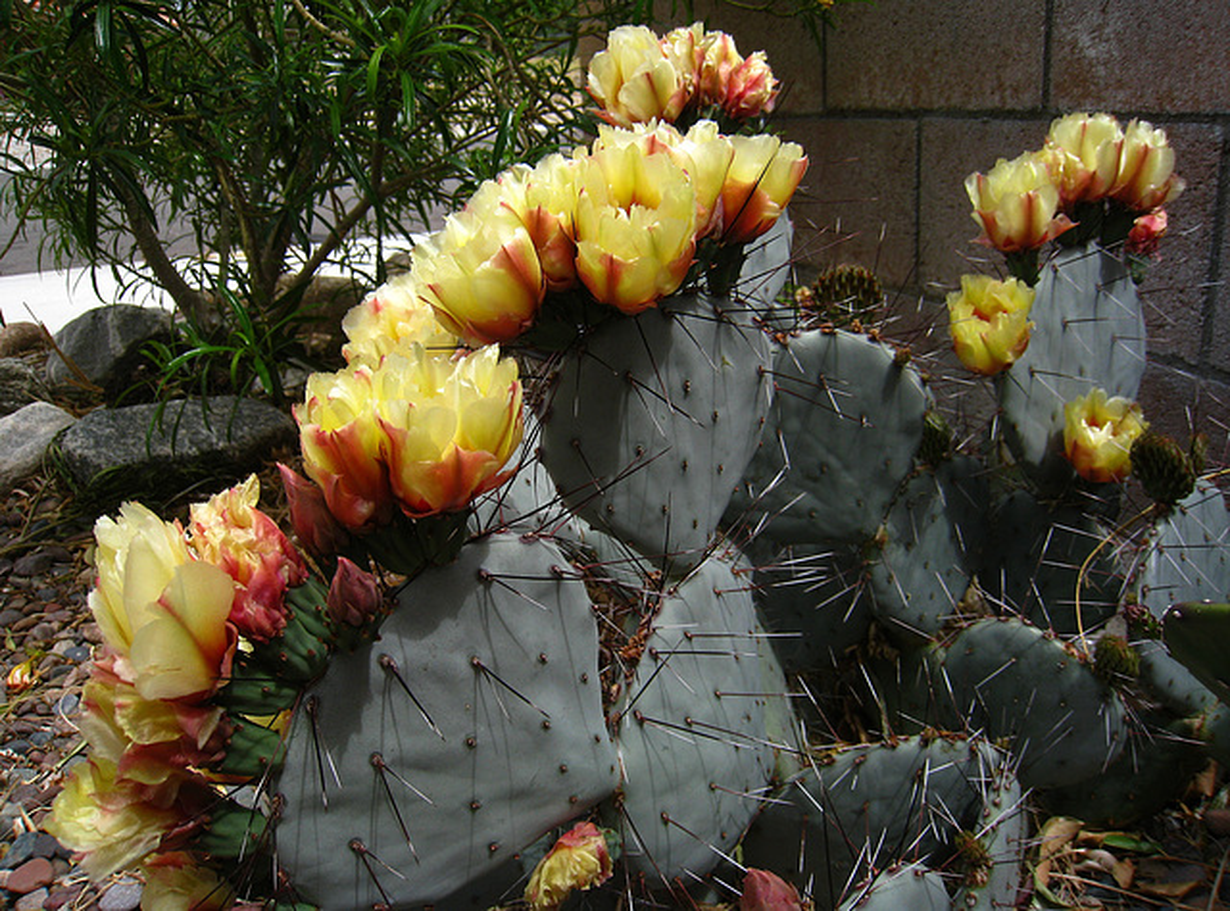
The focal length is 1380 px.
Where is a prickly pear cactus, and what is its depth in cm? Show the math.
Pixel: (698, 731)
Endpoints: (671, 885), (725, 562)
Apparent size = sqrt((725 - 671)**2 + (885 - 562)**2) = 327 px
Real size ~ 18.3 cm
Depth = focal length * real size / apparent size = 1380 * 18.3 / 327 = 77.2 cm
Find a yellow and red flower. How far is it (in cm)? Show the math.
Pixel: (162, 608)
Endpoints: (122, 508), (198, 698)
Apparent size = sqrt((198 - 122)**2 + (698 - 508)**2) = 205 px
Real size ~ 8.2 cm
Depth = focal length * real size / apparent size = 1380 * 8.2 / 205 = 55.2 cm
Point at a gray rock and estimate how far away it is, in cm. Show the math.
Pixel: (172, 444)
Endpoints: (62, 460), (295, 427)
Apparent size = sqrt((295 - 62)**2 + (460 - 427)**2) = 235 px
Real size ~ 28.0 cm
Depth = focal length * real size / apparent size = 1380 * 28.0 / 235 = 164.4 cm
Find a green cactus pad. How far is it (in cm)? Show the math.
Pixel: (481, 750)
Endpoints: (312, 900), (577, 581)
Apparent size = sqrt((577 - 312)**2 + (900 - 581)**2) = 415 px
Real size ~ 19.3 cm
Depth = focal length * real size / apparent size = 1380 * 19.3 / 415 = 64.2 cm
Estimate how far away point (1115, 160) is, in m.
1.009
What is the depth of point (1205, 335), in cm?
121.4
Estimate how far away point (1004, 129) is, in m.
1.378
